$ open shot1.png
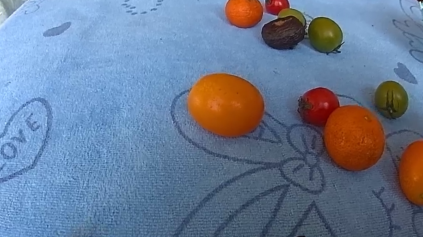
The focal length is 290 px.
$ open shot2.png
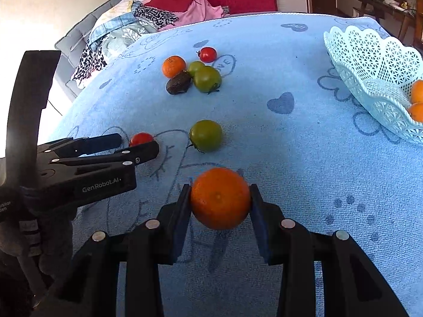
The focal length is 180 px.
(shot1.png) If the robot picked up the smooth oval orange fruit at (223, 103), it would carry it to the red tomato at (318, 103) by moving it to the right in the frame.
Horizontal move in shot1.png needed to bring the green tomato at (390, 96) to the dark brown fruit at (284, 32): left.
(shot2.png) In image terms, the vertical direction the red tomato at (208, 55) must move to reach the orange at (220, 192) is down.
